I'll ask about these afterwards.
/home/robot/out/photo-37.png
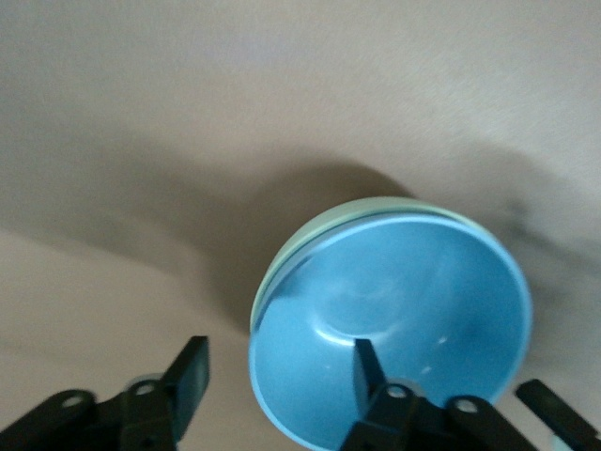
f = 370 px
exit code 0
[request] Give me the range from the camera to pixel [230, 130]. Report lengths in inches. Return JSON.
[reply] {"answer_in": 7.5}
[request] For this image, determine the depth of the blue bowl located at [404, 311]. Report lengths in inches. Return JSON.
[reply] {"answer_in": 8.9}
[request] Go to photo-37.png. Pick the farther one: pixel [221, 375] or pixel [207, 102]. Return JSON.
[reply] {"answer": "pixel [221, 375]"}
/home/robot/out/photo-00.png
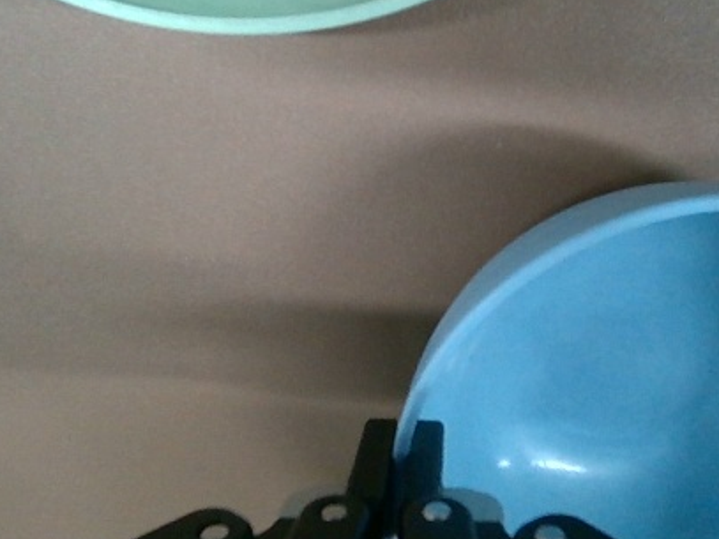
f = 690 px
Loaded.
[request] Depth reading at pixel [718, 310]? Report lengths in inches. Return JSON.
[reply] {"answer_in": 6.8}
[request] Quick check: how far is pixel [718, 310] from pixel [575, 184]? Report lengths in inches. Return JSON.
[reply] {"answer_in": 2.0}
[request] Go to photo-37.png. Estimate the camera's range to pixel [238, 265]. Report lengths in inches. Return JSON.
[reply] {"answer_in": 8.8}
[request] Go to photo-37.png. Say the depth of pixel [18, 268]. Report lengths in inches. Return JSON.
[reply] {"answer_in": 8.6}
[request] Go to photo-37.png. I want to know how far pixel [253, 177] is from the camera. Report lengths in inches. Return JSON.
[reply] {"answer_in": 7.9}
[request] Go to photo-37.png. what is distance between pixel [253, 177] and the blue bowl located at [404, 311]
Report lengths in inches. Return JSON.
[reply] {"answer_in": 4.9}
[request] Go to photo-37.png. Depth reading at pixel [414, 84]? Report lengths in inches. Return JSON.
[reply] {"answer_in": 7.3}
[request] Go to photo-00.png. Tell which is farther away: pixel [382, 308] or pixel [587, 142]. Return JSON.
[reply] {"answer": "pixel [382, 308]"}
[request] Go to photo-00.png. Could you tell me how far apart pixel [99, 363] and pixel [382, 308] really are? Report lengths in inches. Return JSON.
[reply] {"answer_in": 3.3}
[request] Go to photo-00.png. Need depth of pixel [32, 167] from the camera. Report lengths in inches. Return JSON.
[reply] {"answer_in": 7.3}
